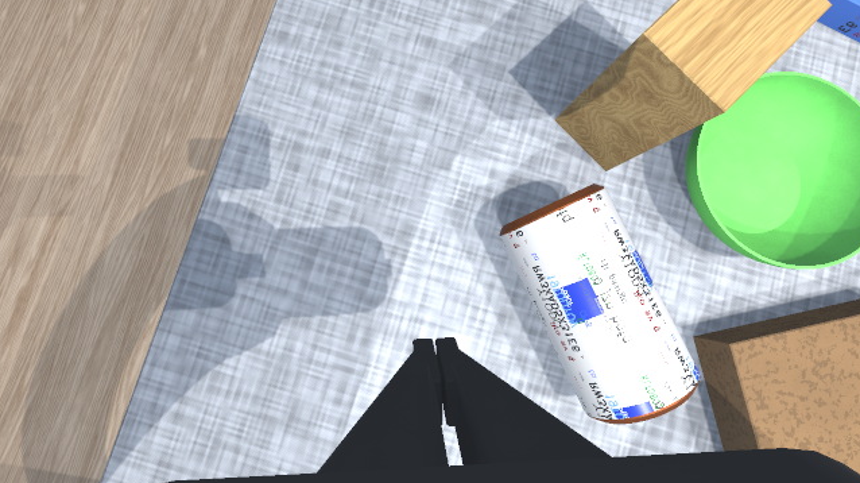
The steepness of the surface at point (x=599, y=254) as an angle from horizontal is 3 deg.
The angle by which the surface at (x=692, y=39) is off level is 0 deg.
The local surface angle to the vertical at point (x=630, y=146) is 0 deg.
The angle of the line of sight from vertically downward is 6 deg.
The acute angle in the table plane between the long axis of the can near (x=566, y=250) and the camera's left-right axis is 65 deg.
